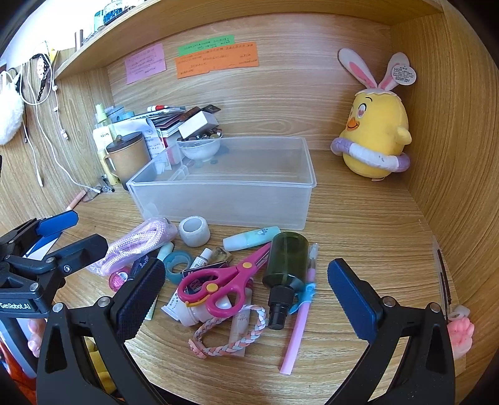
the white tape roll at (193, 230) physical width: 1.5 inches.
the plush chick at (376, 124) depth from viewpoint: 9.5 inches.
the white tape roll at (193, 230) z distance from camera: 10.0 inches.
